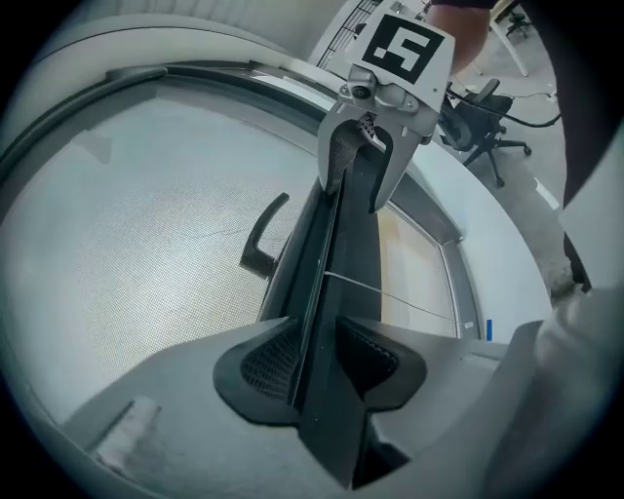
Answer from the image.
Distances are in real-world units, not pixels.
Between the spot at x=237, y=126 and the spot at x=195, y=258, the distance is 384 mm.
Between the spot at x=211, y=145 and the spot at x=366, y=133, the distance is 299 mm.
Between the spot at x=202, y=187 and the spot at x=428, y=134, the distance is 295 mm.
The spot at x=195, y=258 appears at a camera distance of 145 mm.
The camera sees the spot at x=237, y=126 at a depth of 310 mm.
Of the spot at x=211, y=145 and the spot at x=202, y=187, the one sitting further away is the spot at x=211, y=145.
